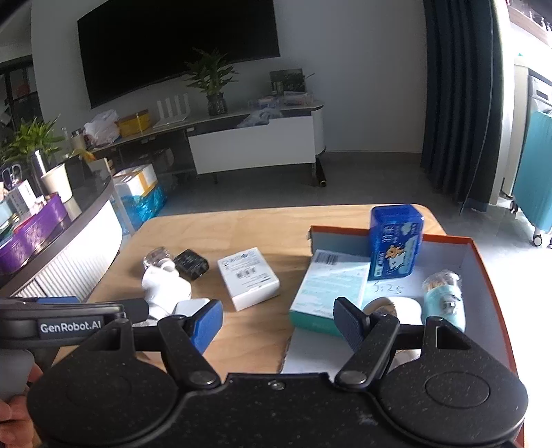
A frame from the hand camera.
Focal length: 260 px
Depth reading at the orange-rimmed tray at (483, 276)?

22.3 cm

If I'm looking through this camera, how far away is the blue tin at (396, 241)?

26.3 cm

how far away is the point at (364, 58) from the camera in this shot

111.8 cm

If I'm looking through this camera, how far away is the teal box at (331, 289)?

25.8 cm

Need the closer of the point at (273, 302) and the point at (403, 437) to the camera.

The point at (403, 437)

